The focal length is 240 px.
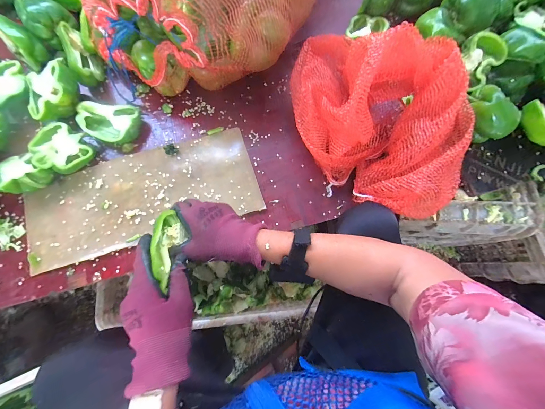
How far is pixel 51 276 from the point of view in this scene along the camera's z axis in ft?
1.398

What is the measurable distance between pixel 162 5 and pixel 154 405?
508 millimetres

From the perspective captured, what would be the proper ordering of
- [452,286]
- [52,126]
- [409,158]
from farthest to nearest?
[52,126] → [409,158] → [452,286]

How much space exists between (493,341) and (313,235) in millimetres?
193

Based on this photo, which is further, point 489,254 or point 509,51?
point 489,254

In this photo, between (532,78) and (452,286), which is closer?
(452,286)

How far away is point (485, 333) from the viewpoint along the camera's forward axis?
183 mm

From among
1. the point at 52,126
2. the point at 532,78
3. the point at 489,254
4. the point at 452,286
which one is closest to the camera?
the point at 452,286

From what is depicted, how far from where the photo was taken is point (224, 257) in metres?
0.329

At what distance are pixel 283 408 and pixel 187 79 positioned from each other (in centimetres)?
55.1

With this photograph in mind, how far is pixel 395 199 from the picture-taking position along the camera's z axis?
39.1 centimetres

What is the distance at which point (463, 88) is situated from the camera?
0.369 m

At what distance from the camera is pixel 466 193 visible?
0.475 m

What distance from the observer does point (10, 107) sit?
47.2cm

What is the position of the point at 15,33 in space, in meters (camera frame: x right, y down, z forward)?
(-0.490, -0.325, 0.458)

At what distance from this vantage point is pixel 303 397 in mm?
231

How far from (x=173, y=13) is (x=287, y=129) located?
263 millimetres

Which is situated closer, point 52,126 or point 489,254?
point 52,126

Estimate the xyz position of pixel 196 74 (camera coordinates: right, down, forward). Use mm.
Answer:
(-148, -254, 467)

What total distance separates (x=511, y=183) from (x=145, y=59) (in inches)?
29.26

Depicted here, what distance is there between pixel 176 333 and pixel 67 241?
326mm

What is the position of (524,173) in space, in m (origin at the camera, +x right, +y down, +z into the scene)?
(0.497, -0.061, 0.474)

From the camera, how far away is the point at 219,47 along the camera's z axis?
38.6 centimetres
